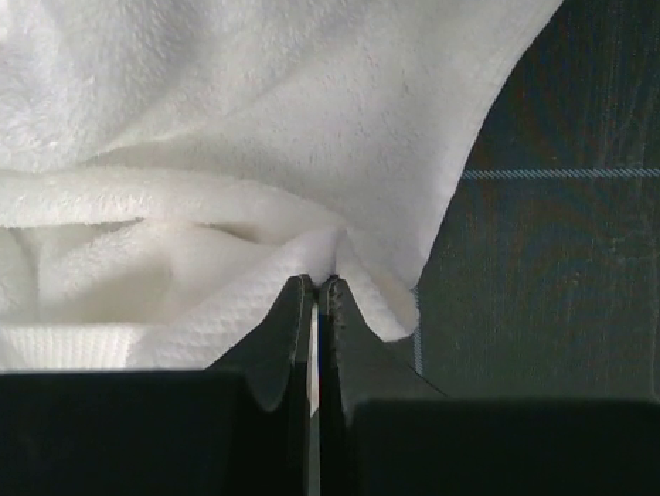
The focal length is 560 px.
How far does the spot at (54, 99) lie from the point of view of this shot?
16.1 cm
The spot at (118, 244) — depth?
23.0 cm
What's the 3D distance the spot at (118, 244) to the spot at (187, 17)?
11.1 cm
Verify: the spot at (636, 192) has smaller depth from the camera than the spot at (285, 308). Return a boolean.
false
